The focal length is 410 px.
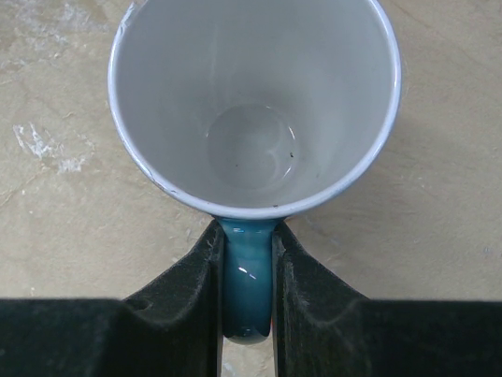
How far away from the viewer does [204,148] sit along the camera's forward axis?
7.85 inches

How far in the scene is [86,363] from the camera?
0.031 metres

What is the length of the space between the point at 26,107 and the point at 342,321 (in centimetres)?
23.8

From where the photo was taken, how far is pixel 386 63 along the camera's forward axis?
116mm

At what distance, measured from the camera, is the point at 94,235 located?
8.65 inches

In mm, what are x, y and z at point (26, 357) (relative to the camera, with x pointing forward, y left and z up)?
(32, 18, -13)

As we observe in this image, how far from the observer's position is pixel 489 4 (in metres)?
0.239

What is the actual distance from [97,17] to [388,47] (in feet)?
0.605

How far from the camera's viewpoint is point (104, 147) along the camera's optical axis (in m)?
0.225

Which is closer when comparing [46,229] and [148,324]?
[148,324]

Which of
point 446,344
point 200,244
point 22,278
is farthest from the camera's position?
point 22,278

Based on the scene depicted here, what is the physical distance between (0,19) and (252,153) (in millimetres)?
168

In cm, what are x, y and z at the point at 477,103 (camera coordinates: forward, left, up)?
(23.2, -13.1, 4.9)

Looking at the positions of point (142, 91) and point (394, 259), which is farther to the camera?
point (394, 259)

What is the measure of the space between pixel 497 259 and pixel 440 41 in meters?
0.129

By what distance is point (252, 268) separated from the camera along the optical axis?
0.129 meters

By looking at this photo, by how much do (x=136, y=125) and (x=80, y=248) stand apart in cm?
12.8

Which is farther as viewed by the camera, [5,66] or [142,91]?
[5,66]

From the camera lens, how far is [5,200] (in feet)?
0.724

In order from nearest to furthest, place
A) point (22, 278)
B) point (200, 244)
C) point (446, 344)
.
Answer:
point (446, 344)
point (200, 244)
point (22, 278)

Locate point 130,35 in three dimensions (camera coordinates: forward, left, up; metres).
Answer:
(0.115, 0.034, 0.044)

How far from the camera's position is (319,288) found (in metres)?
0.084

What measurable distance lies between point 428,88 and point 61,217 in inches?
8.59
